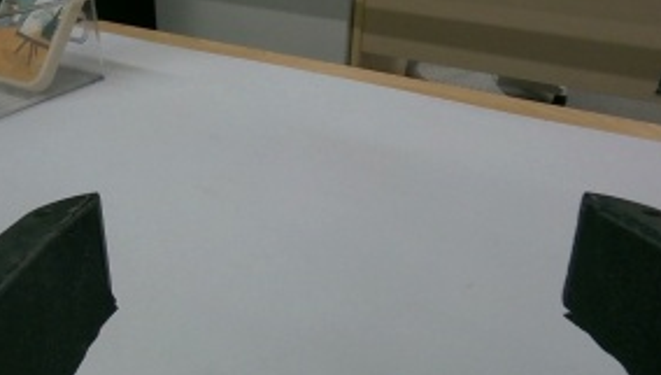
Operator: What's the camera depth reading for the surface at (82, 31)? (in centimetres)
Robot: Approximately 41.1 cm.
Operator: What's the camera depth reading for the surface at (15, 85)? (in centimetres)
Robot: Approximately 37.9 cm.
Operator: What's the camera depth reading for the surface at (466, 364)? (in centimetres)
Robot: Approximately 20.0 cm.
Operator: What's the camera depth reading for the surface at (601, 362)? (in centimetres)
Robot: Approximately 20.4 cm.
